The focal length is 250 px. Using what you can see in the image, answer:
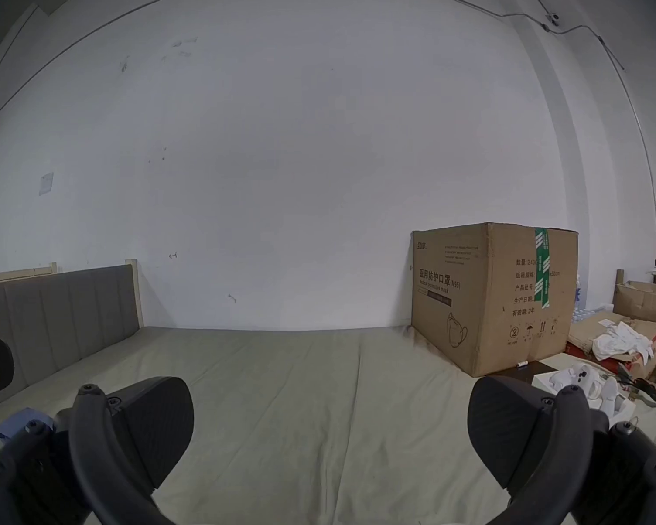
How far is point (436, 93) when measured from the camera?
118.1cm

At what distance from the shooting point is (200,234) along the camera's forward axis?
1.155m

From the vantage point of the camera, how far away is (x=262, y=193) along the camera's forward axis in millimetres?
1164

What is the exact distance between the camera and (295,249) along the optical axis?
1192mm

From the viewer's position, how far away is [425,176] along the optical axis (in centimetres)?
121.1

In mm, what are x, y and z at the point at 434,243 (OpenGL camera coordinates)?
(456, 84, -999)

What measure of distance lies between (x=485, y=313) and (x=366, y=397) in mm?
435

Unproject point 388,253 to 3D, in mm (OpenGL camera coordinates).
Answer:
(307, 43, -1226)

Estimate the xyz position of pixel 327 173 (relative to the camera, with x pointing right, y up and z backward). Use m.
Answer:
(-0.001, 0.440, -1.178)

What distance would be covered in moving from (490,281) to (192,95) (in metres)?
1.716

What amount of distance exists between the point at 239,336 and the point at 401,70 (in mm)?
1730

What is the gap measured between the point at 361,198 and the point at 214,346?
0.973m

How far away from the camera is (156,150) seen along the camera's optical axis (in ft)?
3.626

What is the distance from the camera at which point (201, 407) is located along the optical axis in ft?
1.725

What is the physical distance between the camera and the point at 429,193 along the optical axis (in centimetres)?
121.8

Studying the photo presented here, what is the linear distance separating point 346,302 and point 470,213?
0.861 metres

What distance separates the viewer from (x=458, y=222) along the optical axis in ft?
4.065

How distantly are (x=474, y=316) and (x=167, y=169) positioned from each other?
5.174 ft
